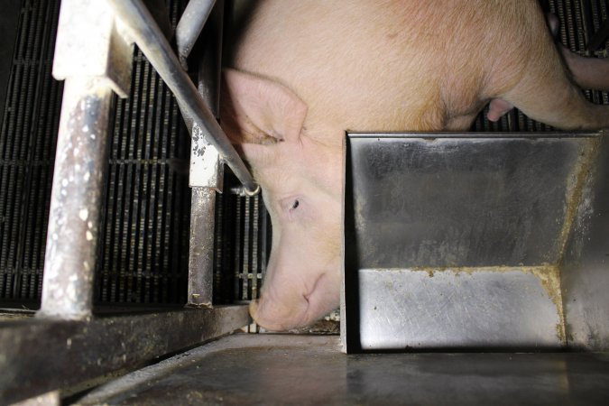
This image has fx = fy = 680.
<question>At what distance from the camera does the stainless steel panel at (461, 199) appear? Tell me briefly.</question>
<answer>Maybe 104.3 centimetres.</answer>
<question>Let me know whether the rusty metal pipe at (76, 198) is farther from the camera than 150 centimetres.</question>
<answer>no</answer>
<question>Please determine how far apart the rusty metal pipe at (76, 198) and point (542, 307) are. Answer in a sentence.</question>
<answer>It comes to 78.0 centimetres.</answer>
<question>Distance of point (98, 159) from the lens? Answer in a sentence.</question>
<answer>I'd say 66.2 centimetres.</answer>
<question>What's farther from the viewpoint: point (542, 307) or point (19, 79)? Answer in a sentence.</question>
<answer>That would be point (19, 79).</answer>
